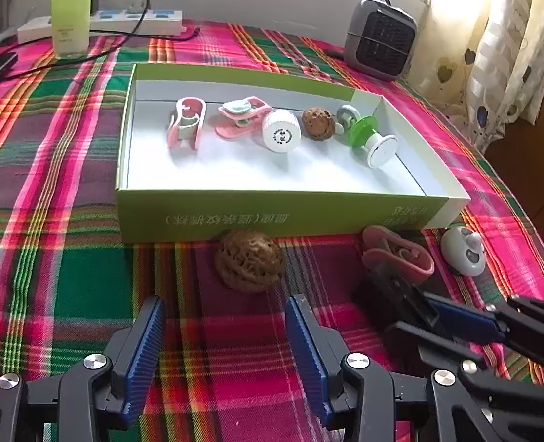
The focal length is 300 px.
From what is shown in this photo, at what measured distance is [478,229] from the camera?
0.818 ft

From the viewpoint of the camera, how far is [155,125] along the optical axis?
202 millimetres

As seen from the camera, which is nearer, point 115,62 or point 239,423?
point 239,423

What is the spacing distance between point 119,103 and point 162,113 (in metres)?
0.040

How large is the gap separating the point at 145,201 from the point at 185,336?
60mm

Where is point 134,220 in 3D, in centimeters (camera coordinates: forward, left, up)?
(12.5, 6.1, 0.0)

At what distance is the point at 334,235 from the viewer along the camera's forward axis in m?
0.182

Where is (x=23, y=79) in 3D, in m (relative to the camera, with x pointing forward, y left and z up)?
(0.207, 0.245, 0.149)

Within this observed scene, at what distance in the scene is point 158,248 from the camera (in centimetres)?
14.1

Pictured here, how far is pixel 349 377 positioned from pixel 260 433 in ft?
0.181

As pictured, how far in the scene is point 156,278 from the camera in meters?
0.131

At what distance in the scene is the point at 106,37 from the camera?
314 mm

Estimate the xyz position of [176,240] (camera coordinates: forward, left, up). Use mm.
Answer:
(144, 47, -10)

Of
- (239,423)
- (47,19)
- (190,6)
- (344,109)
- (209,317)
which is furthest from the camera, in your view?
(190,6)

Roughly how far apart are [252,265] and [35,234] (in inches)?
4.48

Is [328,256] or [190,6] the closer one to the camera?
[328,256]

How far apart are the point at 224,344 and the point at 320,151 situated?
0.168 metres

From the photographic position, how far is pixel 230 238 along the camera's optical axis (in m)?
0.130

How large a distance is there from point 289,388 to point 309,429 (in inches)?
0.83

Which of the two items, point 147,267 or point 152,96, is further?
point 152,96

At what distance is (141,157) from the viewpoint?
17.6cm

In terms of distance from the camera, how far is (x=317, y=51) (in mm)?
472

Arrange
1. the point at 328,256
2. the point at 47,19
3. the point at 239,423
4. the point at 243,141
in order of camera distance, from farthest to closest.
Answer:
the point at 47,19, the point at 243,141, the point at 328,256, the point at 239,423
